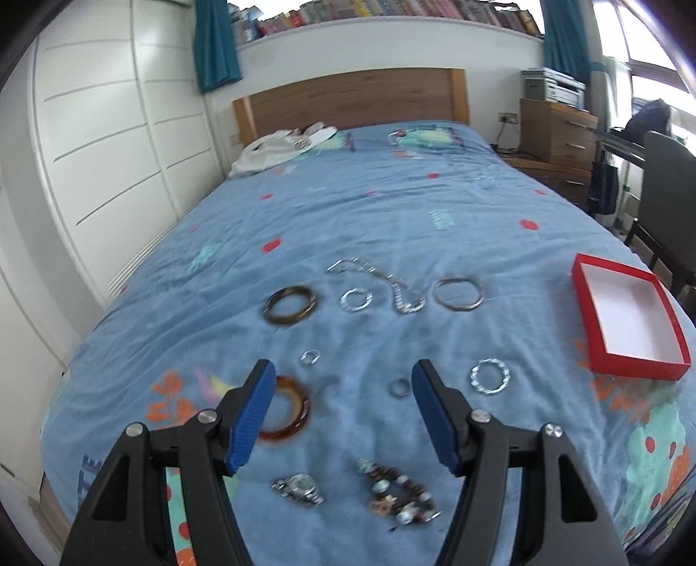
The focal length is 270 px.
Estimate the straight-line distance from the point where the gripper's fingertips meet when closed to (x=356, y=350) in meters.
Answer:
0.17

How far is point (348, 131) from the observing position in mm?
1286

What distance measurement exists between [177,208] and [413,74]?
5.433ft

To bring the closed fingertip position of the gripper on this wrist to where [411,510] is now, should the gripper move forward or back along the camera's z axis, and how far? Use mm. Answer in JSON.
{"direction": "forward", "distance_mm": 28}

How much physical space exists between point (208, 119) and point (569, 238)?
2.19 metres

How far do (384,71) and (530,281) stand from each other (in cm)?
164.5

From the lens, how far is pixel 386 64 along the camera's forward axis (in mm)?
1222

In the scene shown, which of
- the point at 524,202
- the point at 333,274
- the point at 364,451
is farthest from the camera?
the point at 524,202

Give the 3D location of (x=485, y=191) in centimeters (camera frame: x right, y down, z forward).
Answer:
(38.8, -27.9, 62.4)

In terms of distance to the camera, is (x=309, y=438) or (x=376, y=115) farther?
(x=376, y=115)

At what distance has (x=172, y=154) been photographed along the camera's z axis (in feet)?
3.83

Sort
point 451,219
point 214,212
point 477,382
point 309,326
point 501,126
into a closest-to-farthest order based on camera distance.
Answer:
1. point 477,382
2. point 309,326
3. point 451,219
4. point 214,212
5. point 501,126

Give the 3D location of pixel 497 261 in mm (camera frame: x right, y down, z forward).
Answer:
(245, -52, 375)

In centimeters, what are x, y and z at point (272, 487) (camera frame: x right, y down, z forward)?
(-6.6, 18.0, 19.4)

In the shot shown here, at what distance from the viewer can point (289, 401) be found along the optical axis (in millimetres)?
263

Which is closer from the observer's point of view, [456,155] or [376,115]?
[456,155]

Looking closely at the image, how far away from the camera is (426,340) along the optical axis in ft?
0.94

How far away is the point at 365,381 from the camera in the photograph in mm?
267

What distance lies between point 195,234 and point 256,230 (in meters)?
0.26

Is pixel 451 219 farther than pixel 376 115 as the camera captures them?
No

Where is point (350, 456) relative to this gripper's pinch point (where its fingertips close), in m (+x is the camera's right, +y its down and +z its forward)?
(0.006, 0.113, 0.079)

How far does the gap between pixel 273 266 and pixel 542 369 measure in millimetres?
422

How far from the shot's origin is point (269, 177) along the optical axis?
1045 millimetres

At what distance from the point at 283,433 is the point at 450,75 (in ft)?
6.38

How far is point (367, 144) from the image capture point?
3.878 ft

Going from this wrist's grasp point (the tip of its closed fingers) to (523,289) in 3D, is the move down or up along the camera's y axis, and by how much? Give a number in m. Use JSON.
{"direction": "up", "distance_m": 0.040}

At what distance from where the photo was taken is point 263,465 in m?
0.21
